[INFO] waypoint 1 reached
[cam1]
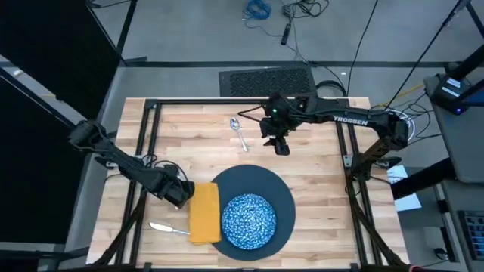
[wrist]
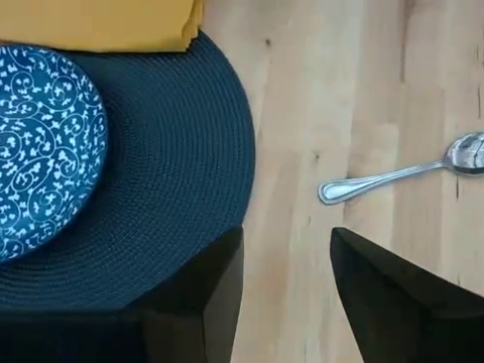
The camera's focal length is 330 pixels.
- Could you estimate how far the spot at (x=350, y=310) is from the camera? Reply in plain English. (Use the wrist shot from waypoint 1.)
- The spot at (x=350, y=310) sits 0.088 m from the camera.
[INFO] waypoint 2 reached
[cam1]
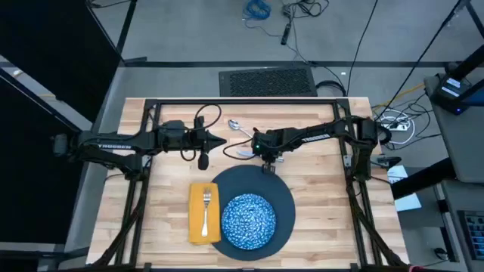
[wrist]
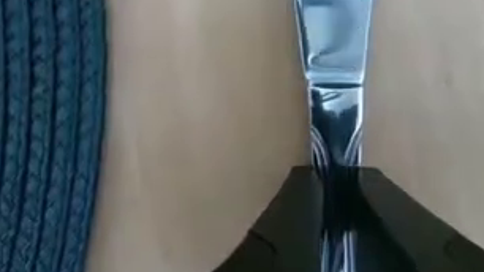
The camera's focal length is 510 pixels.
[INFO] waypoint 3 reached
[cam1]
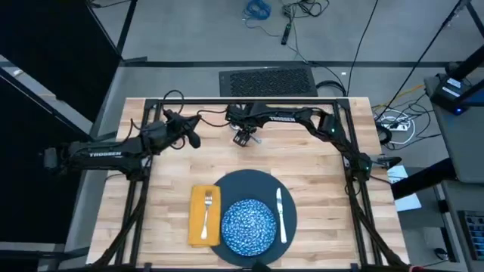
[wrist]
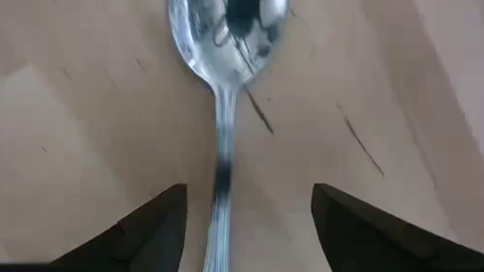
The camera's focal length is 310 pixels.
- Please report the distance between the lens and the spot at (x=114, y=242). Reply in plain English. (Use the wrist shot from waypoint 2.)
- The spot at (x=114, y=242) sits 0.113 m from the camera.
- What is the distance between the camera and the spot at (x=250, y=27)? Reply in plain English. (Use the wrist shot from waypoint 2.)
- Measured from the camera, the spot at (x=250, y=27) is 0.106 m away.
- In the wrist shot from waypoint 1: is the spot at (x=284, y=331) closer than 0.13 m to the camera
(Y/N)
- N
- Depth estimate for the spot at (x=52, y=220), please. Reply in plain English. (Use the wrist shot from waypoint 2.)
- The range from the camera to the spot at (x=52, y=220) is 0.113 m.
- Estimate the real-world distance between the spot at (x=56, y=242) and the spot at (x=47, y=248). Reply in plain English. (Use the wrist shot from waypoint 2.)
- The estimated distance from the spot at (x=47, y=248) to the spot at (x=56, y=242) is 0.002 m.
